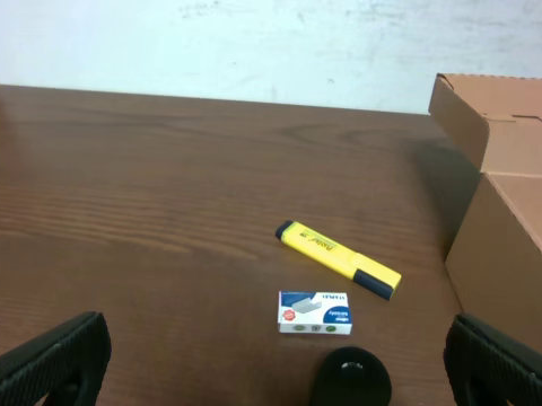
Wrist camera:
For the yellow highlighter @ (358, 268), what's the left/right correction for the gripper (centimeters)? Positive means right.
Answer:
7.0
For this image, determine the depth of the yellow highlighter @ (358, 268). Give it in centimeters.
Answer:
30.6
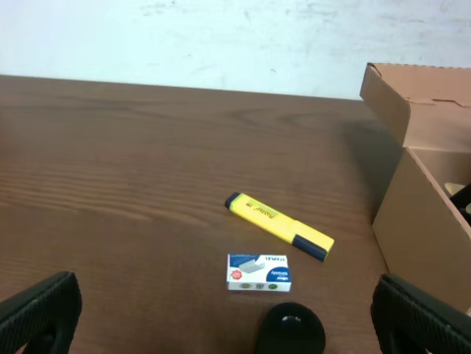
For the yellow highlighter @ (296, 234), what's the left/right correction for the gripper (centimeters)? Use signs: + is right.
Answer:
7.0
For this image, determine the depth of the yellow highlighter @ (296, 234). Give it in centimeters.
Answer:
30.6
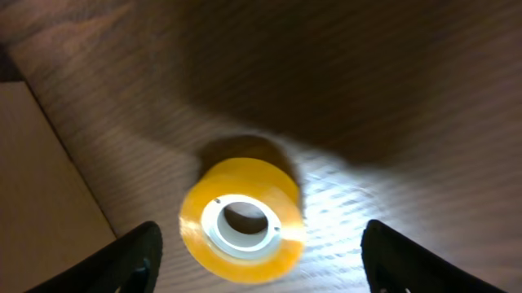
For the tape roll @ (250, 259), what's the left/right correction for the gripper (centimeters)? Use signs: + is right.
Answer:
-0.3
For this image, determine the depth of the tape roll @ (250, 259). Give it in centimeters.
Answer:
12.0
